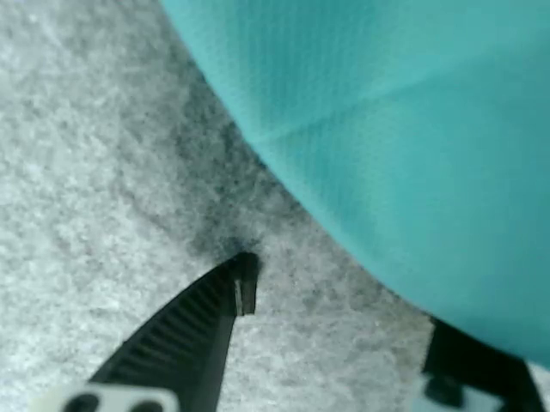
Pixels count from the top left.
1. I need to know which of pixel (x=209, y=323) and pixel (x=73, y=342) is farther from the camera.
pixel (x=73, y=342)
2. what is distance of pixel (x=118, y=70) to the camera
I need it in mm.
80 mm
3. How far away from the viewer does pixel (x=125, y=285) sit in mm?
116 mm
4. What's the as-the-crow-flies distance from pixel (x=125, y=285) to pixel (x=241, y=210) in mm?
45 mm
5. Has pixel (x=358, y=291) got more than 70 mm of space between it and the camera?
yes
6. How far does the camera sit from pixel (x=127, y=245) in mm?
107 mm
